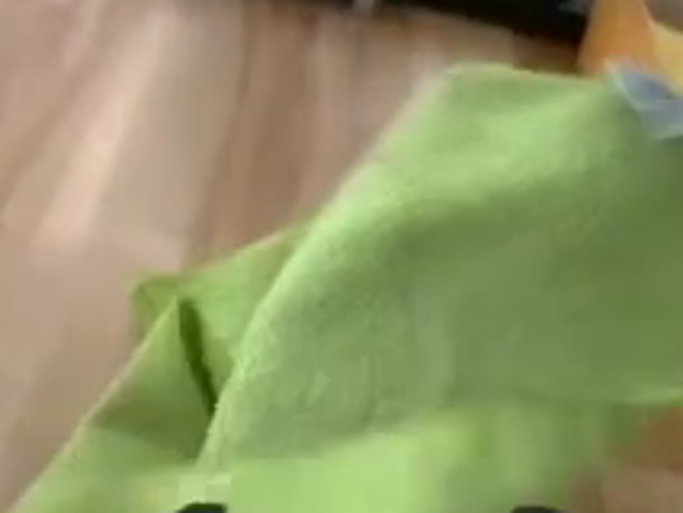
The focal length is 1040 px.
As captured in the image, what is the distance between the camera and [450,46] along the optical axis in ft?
1.836

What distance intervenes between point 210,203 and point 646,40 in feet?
0.704

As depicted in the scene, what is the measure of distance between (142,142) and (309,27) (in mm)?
148

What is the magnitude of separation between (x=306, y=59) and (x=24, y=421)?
267 mm

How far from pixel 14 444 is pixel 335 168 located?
0.655 feet

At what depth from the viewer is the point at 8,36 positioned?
1.505 feet

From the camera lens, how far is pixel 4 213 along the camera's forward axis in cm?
36.7

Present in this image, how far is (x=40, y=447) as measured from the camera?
290 mm

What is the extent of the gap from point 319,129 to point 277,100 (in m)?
0.026

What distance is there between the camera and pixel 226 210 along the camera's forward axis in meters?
0.401

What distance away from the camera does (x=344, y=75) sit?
50.8 centimetres

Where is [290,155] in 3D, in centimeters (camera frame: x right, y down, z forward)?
(-2.2, -4.1, 44.2)

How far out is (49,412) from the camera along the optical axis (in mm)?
301

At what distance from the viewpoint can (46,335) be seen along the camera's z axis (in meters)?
0.326

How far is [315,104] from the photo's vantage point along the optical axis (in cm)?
48.0

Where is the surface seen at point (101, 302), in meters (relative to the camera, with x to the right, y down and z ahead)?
(-0.081, 0.016, 0.344)

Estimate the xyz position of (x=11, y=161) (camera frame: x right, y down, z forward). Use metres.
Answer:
(-0.125, -0.035, 0.392)
